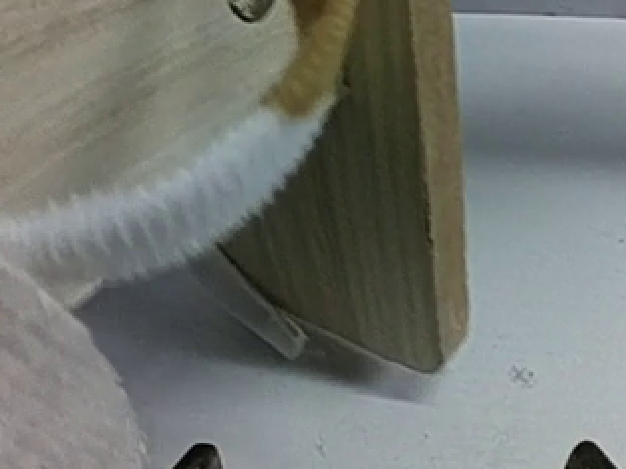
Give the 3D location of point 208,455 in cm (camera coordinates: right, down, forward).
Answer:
(-1.6, 3.2, 9.7)

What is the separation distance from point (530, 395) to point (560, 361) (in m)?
0.01

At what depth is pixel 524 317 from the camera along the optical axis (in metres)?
0.18

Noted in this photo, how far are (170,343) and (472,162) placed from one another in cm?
11.9

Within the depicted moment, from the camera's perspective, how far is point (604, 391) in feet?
0.51

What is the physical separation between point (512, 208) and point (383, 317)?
93 mm

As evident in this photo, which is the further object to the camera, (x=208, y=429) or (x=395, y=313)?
(x=208, y=429)

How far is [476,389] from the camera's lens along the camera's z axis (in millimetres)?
163

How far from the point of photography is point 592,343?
0.545 ft

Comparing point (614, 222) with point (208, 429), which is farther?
point (614, 222)

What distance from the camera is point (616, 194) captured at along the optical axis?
209 mm

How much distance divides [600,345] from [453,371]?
0.126 ft

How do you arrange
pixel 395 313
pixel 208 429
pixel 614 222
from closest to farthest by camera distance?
pixel 395 313 < pixel 208 429 < pixel 614 222

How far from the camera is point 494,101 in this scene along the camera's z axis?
0.865 feet

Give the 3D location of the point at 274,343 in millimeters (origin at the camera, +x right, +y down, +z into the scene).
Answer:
(-10, 28, 179)

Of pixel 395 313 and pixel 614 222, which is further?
pixel 614 222

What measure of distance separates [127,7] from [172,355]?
12.3 cm

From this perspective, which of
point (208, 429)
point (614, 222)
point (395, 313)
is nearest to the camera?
point (395, 313)

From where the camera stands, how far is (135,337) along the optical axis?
0.19 m

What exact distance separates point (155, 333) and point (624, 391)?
12.6cm

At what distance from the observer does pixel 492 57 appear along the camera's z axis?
0.29 m

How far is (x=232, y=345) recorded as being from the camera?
0.19 m

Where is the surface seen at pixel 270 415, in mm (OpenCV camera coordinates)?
(-11, 45, 167)
